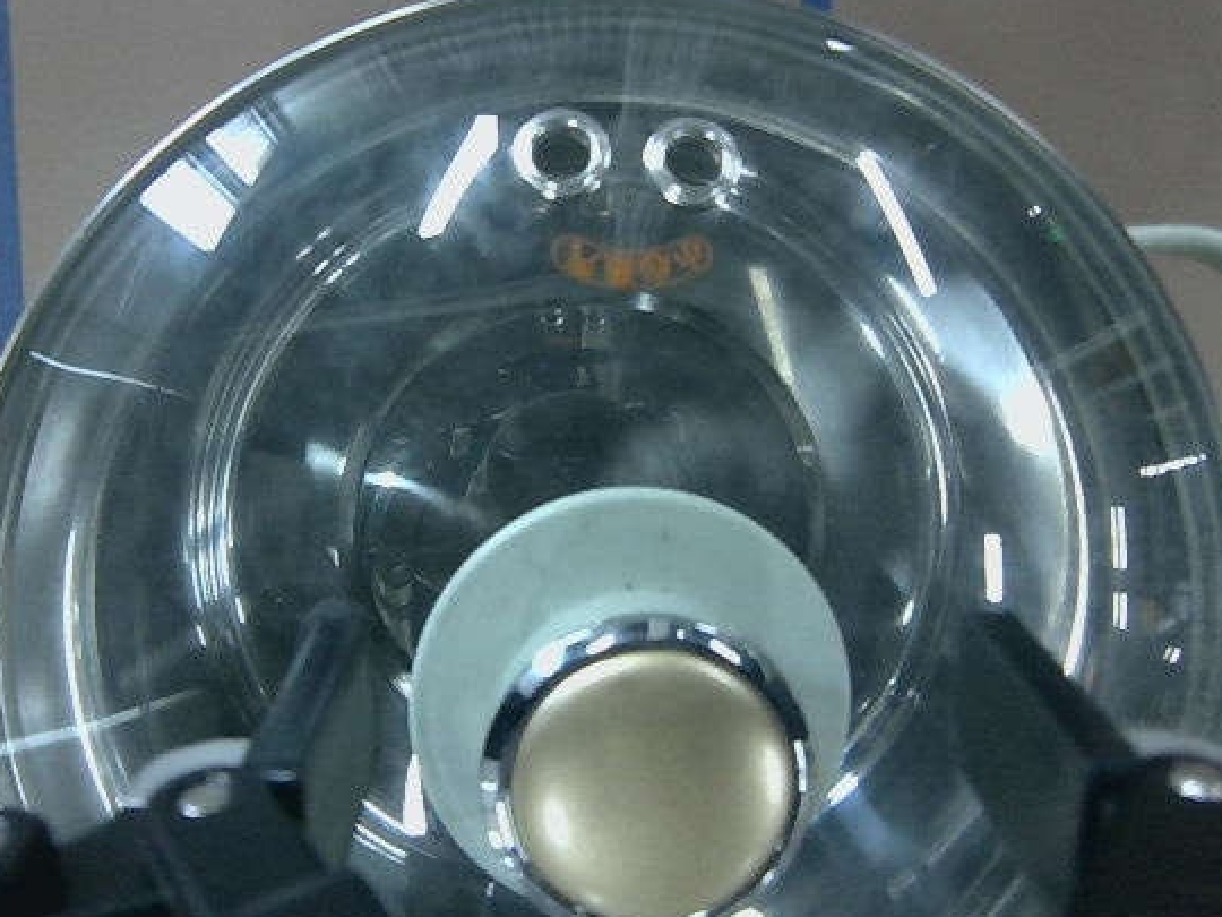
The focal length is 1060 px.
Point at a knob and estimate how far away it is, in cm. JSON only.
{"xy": [661, 773], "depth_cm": 13.6}
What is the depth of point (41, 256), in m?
0.311
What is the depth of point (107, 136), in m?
0.309
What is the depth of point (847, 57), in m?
0.177
